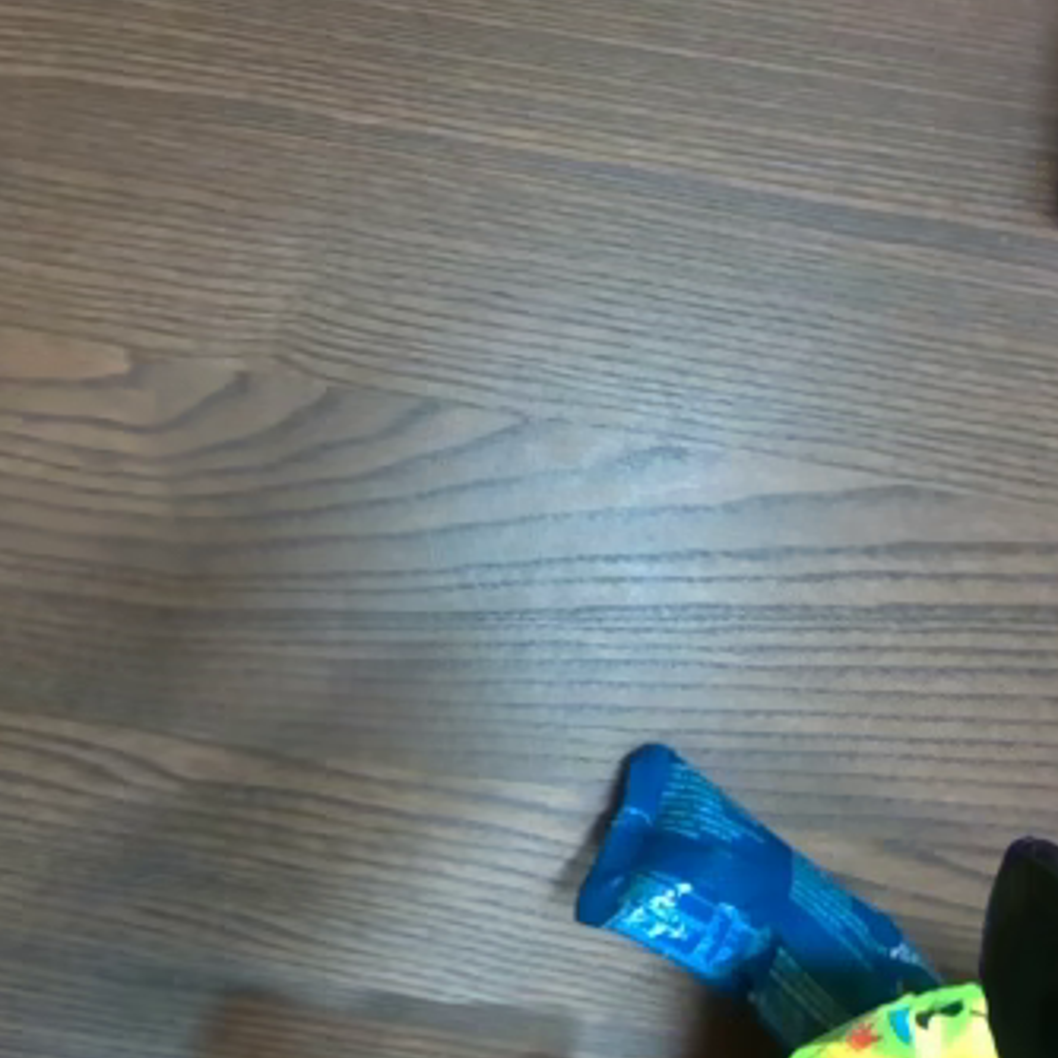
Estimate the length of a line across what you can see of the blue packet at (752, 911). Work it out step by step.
Actual span ~ 4.8 cm
Opposite edges: (701, 976), (797, 854)
Span in pixels = sqrt((797 - 701)**2 + (976 - 854)**2) = 155 px
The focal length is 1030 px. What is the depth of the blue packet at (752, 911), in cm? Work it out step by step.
Depth = focal length * actual span / span in pixels = 1030 * 4.8 / 155 = 31.9 cm
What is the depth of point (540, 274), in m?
0.35
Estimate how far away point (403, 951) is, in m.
0.33
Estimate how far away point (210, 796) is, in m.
0.33
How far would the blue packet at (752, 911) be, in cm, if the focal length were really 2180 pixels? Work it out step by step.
Depth = focal length * actual span / span in pixels = 2180 * 4.8 / 155 = 67.5 cm
